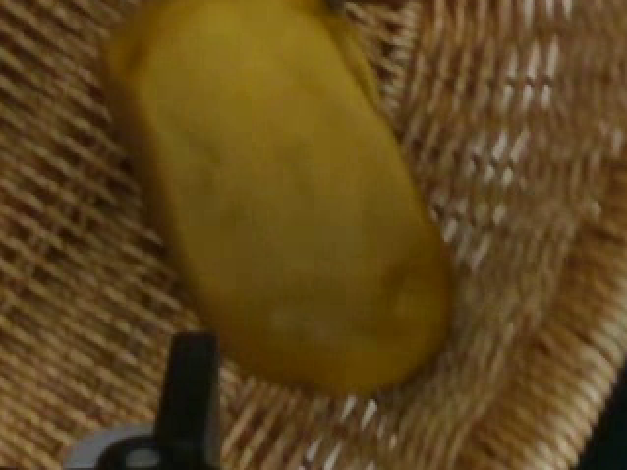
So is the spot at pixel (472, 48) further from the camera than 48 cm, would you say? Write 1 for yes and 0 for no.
0

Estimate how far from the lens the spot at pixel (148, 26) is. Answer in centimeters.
23.4 cm, roughly.

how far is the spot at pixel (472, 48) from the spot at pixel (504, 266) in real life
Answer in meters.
~0.064 m

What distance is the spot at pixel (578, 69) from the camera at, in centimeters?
27.1 cm or so.

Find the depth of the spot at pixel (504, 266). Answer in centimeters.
Around 25.7 cm.

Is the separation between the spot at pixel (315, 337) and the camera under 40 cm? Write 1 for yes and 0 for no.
1

